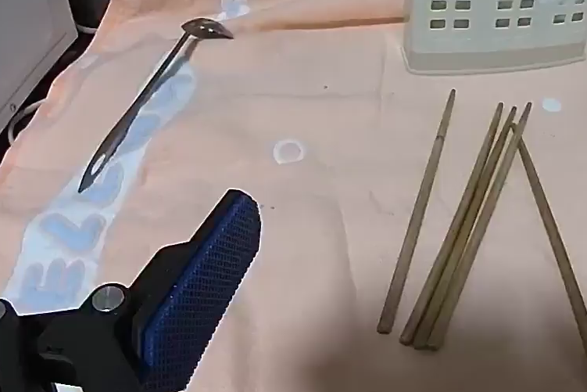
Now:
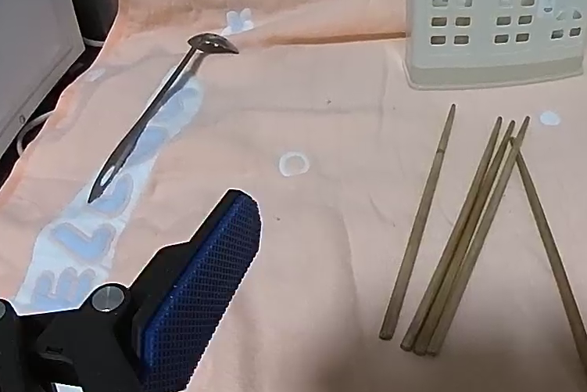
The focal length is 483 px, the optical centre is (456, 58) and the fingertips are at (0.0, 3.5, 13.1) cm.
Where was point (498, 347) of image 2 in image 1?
[499, 342]
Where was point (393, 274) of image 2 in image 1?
[391, 266]
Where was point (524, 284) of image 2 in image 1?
[527, 276]
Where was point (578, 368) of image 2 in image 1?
[584, 362]
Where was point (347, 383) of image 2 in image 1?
[343, 379]
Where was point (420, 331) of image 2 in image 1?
[419, 325]
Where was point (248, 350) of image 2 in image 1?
[241, 346]
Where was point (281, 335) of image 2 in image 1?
[275, 329]
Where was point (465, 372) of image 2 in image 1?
[465, 367]
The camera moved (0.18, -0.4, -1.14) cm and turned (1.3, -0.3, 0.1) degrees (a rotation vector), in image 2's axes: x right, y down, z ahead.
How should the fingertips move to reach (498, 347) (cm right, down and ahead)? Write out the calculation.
Same point in image 1: (499, 342)
Lens distortion: too large to triangulate
Estimated depth ≈ 24.3 cm
Right of the camera ≈ 2.4 cm
Down from the camera ≈ 16.8 cm
From the fingertips = (right, down, depth) - fingertips = (2.4, 16.8, 24.3) - (0.0, 3.5, 13.1) = (2.4, 13.3, 11.2) cm
Would the fingertips close on that exact spot? no
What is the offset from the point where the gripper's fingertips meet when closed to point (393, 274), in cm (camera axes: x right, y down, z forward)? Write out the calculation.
Same point in image 1: (391, 266)
Lens distortion: too large to triangulate
Estimated depth ≈ 28.6 cm
Right of the camera ≈ -4.1 cm
Down from the camera ≈ 13.9 cm
From the fingertips = (right, down, depth) - fingertips = (-4.1, 13.9, 28.6) - (0.0, 3.5, 13.1) = (-4.1, 10.4, 15.5) cm
Would the fingertips close on that exact spot? no
